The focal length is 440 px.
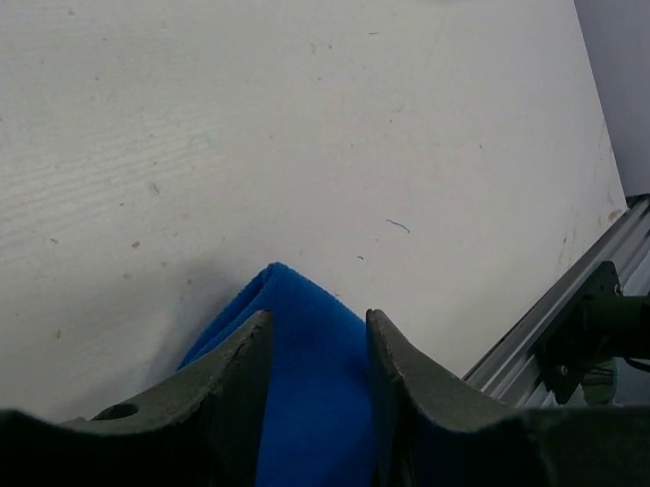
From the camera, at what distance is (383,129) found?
321 millimetres

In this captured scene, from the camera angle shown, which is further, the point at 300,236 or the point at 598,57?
the point at 598,57

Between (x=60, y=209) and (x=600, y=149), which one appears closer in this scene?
(x=60, y=209)

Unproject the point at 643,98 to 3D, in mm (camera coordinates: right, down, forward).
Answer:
(441, -201, 586)

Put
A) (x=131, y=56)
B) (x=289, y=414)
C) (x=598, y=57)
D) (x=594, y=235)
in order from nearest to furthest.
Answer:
1. (x=131, y=56)
2. (x=289, y=414)
3. (x=594, y=235)
4. (x=598, y=57)

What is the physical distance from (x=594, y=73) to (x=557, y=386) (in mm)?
466

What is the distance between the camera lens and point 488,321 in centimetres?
37.6

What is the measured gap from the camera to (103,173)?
20.9 cm

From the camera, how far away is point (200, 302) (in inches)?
9.07

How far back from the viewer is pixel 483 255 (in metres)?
0.380

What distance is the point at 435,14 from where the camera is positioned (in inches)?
14.73

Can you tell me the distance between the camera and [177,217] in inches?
8.96

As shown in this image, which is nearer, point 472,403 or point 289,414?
point 472,403

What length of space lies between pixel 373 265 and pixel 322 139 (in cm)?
9.1

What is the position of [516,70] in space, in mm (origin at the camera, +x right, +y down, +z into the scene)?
(199, -179, 447)

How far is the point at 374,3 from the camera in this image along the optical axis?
330mm

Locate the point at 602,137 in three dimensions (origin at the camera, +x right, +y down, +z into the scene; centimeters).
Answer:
(36.8, -14.0, 56.5)

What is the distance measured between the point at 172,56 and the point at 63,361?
0.158 m

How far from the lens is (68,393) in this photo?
19.3 cm

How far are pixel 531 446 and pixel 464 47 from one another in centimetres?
42.6

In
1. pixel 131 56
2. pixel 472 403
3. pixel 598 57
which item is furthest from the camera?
pixel 598 57

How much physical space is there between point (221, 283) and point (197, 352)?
38 millimetres

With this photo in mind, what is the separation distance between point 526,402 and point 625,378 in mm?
242
